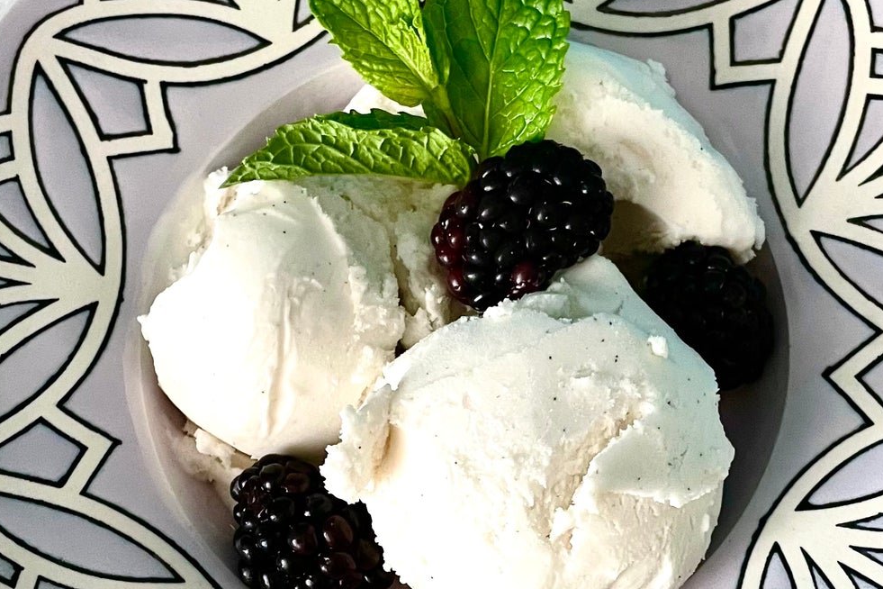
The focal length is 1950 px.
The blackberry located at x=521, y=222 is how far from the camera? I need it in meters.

Looks like 0.327 m.

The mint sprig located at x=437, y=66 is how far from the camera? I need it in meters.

Looks like 0.341 m.

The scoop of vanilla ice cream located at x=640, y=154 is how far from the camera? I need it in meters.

Looks like 0.345 m.

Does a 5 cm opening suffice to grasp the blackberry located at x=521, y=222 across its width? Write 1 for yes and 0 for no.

1

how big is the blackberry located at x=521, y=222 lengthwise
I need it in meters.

I'd put the blackberry located at x=521, y=222 at 0.032 m.

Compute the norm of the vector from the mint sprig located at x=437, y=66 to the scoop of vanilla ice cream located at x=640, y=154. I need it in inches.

Just about 1.5 in.

